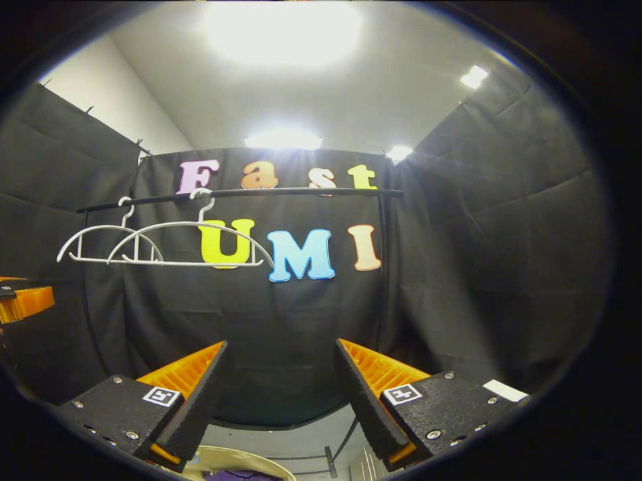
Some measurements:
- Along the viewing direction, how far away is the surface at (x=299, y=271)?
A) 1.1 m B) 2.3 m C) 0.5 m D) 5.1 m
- A
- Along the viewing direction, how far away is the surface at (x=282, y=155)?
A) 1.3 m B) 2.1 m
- A
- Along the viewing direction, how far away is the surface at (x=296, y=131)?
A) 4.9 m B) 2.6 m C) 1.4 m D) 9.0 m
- B
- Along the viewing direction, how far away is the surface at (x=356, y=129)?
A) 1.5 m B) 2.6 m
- B
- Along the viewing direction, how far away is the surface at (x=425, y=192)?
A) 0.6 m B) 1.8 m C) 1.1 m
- C
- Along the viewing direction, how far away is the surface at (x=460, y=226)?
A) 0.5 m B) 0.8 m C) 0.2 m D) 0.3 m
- B
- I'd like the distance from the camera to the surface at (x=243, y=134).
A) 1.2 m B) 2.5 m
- B
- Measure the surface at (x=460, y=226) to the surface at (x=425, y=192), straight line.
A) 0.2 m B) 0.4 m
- B
